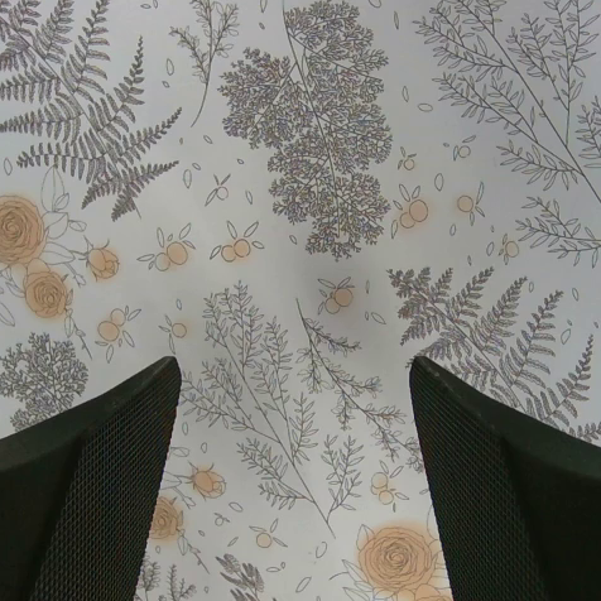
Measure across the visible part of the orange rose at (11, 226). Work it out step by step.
Actual size: about 3.9 cm
Opposite edges: (11, 196), (11, 264)
Size in pixels = 264 - 196 = 68 px
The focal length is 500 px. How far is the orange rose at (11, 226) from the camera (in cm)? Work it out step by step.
Depth = focal length * actual size / size in pixels = 500 * 3.9 / 68 = 28.7 cm
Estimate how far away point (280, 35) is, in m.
0.257
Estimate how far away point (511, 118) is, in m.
0.250
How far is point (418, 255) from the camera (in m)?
0.262
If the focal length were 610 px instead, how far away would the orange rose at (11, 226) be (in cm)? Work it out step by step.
Depth = focal length * actual size / size in pixels = 610 * 3.9 / 68 = 35.0 cm
